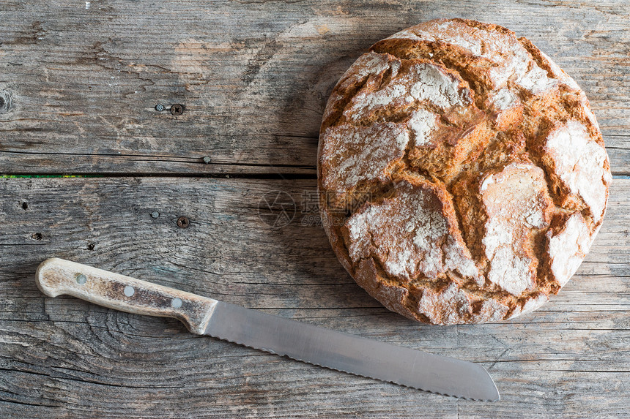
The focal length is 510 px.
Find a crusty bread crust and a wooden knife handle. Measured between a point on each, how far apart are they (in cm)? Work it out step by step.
Crusty bread crust: pixel (460, 172), depth ≈ 32.4 cm
Wooden knife handle: pixel (123, 292), depth ≈ 36.0 cm
Offset across the image ≈ 24.3 cm
Depth offset = 36.0 - 32.4 = 3.6 cm
Total distance = sqrt(offset across the image^2 + depth offset^2) = sqrt(24.3^2 + 3.6^2) = 24.6 cm
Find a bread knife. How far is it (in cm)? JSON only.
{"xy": [270, 330], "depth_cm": 36.9}
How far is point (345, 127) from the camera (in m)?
0.339
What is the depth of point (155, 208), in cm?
39.0
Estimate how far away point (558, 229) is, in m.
0.323
